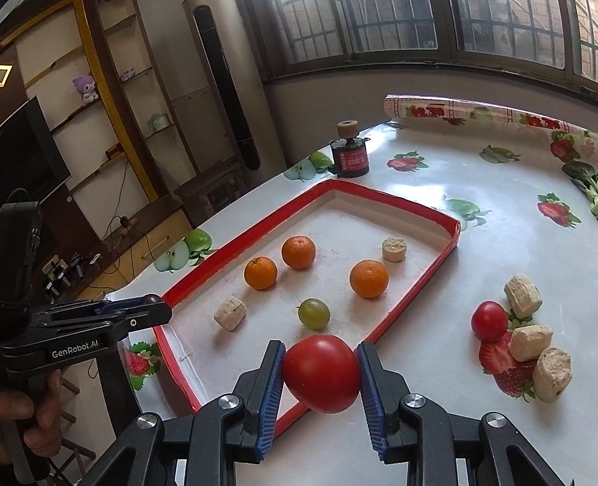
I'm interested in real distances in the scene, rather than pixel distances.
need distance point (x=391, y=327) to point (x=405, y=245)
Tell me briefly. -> I get 87 mm.
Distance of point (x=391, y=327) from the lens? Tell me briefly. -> Depth: 218 mm.
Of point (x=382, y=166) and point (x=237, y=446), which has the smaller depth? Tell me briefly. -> That's point (x=237, y=446).
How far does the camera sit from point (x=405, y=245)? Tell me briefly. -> The camera is 263 mm from point (x=405, y=245).
